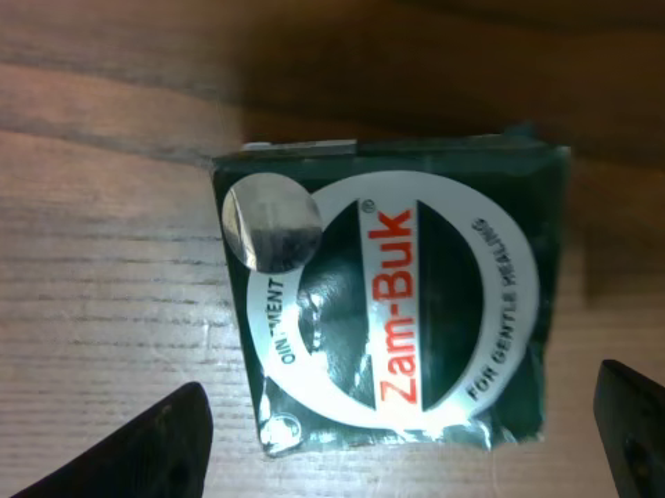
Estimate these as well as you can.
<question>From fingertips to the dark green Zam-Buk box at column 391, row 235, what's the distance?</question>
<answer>4.1 cm</answer>
